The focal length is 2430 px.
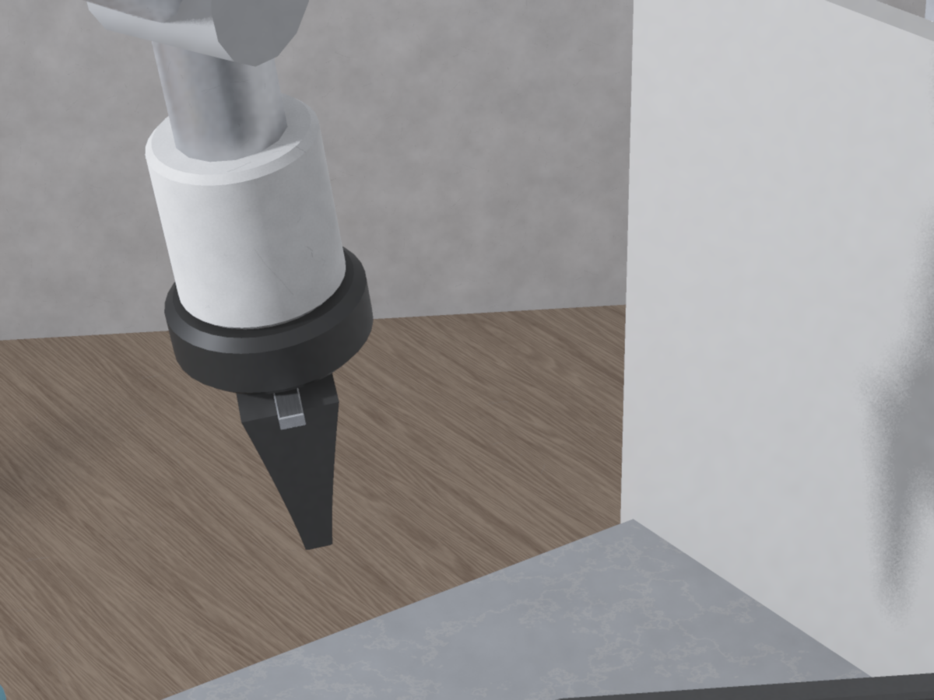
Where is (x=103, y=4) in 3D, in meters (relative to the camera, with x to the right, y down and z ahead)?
(-0.130, -0.124, 0.871)

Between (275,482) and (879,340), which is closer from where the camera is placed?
(275,482)

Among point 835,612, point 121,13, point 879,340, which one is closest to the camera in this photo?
point 121,13

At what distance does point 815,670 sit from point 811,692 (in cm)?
86.1

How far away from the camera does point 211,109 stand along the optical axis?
928 mm

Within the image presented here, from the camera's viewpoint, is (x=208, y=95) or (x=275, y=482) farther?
(x=275, y=482)

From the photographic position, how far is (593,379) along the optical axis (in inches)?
127.15

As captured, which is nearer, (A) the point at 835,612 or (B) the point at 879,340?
(B) the point at 879,340

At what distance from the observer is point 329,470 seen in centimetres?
101.8

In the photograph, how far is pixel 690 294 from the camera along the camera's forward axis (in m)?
1.355

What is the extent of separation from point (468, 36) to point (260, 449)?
227.5 cm

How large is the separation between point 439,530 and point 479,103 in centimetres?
67.0

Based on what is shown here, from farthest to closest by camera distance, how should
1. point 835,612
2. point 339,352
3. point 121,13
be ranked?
point 835,612
point 339,352
point 121,13

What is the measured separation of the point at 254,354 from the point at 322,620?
1.769 metres

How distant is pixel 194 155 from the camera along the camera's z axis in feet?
3.099

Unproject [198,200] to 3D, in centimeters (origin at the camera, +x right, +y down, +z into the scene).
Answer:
(-10.4, -5.8, 94.0)

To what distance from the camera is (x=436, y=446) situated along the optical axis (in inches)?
120.83

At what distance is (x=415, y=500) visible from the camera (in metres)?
2.948

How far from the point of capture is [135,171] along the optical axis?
3.257m

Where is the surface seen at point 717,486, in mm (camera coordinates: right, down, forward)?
(142, 78, 1383)

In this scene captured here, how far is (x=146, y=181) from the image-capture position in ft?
10.714

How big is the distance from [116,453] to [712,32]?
1893 millimetres

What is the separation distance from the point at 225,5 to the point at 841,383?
49.6cm
